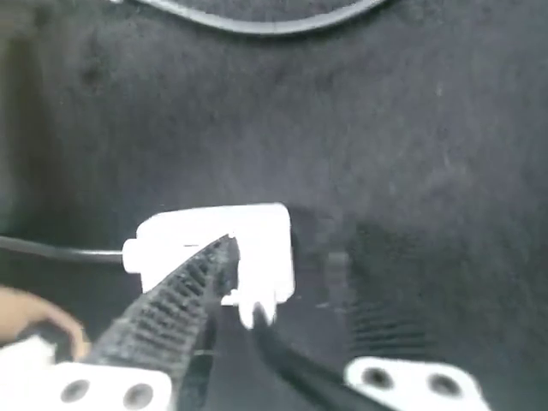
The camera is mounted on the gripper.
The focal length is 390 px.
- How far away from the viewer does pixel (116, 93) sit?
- 12.9 centimetres
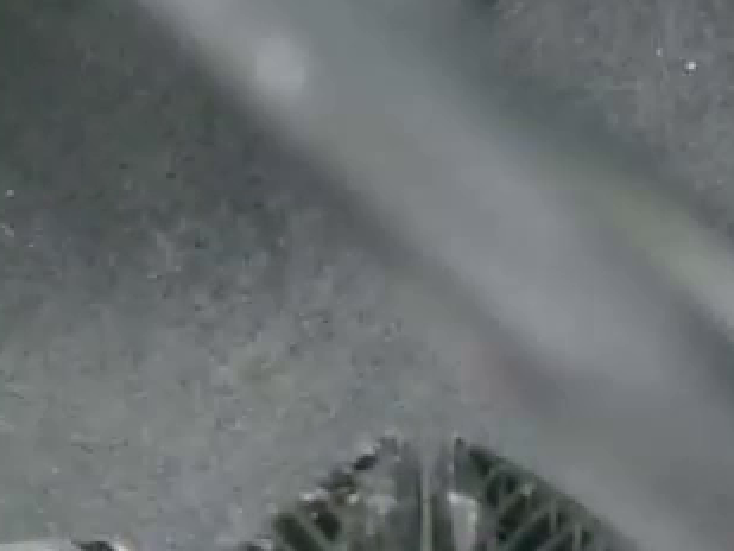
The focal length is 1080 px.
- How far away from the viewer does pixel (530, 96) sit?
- 17.2 centimetres
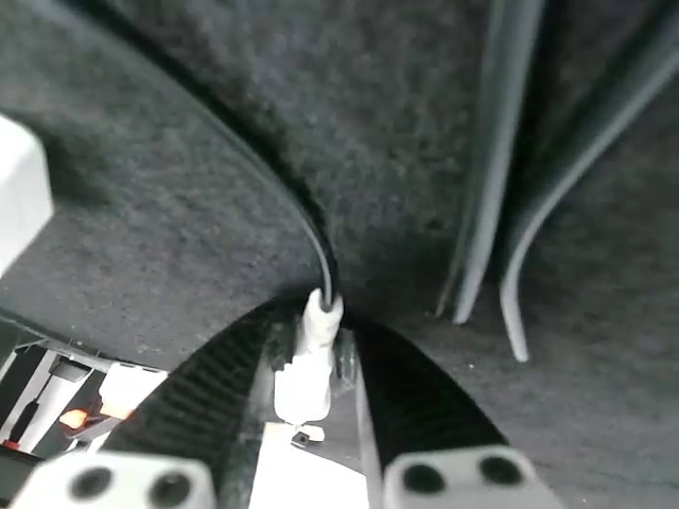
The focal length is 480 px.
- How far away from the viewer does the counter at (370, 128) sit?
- 6.3 centimetres
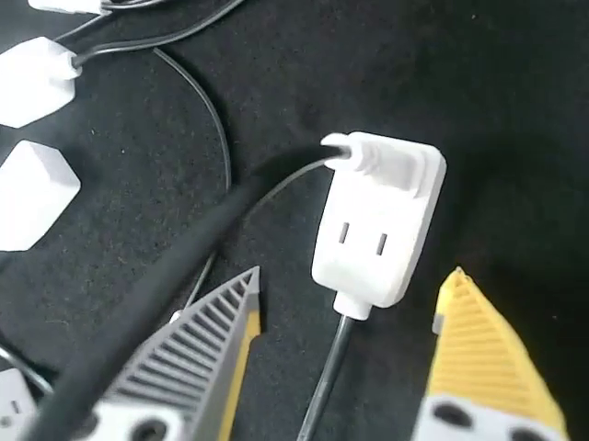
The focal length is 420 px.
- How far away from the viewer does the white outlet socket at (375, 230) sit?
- 13.7 centimetres
